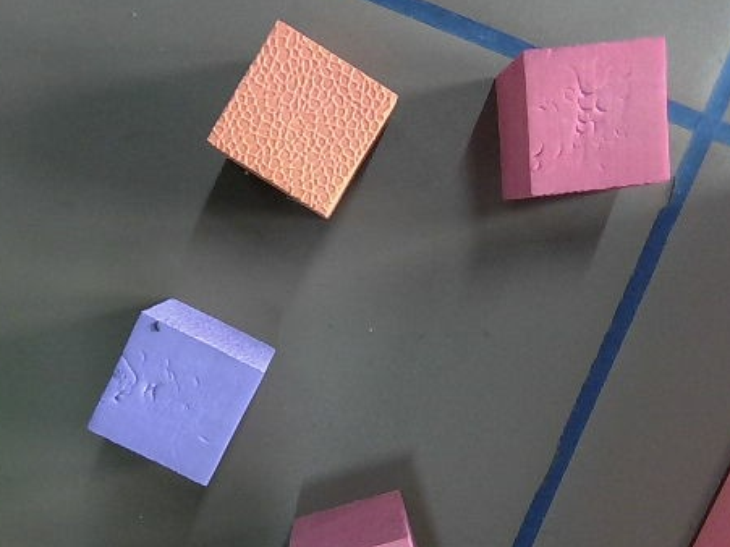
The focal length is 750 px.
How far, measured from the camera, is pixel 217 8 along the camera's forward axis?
1.235 feet

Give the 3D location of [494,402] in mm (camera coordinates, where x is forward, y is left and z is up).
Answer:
(392, -68, -68)

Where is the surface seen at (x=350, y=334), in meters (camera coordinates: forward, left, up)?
(0.388, 0.008, -0.032)

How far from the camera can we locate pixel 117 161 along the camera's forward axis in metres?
0.38

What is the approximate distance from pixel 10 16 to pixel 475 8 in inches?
9.08

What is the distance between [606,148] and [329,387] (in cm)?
17.7

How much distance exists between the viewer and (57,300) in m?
0.38

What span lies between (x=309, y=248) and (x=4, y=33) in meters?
0.19

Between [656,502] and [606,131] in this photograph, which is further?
[656,502]

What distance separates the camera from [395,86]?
0.38m

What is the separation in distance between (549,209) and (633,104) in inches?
2.91

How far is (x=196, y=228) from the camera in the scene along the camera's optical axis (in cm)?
38.3

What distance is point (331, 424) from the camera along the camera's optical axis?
391 mm

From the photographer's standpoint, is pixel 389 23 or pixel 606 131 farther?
pixel 389 23

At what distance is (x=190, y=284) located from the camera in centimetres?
38.4

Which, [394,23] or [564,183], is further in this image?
[394,23]

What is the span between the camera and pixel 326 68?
0.32m

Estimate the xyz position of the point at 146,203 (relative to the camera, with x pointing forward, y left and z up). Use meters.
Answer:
(0.381, 0.112, 0.036)

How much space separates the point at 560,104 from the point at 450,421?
0.17 meters

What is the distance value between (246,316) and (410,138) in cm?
12.3

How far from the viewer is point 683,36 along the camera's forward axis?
38.3 cm
